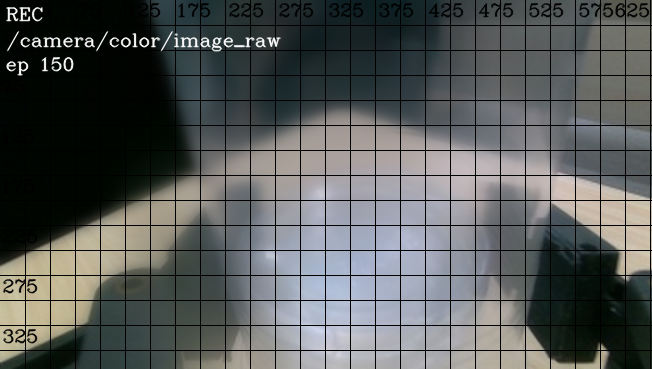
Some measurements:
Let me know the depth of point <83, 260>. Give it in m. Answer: ~0.378 metres
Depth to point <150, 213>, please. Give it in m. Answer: ~0.431 metres
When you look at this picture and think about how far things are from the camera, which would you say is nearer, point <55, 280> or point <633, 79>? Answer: point <55, 280>
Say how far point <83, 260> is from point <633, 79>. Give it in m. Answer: ~1.536 metres
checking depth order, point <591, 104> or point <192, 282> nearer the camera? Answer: point <192, 282>
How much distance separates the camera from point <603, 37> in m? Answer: ~1.207 metres
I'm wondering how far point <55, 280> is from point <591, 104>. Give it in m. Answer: ~1.577 metres
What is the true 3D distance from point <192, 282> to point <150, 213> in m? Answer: ~0.397 metres
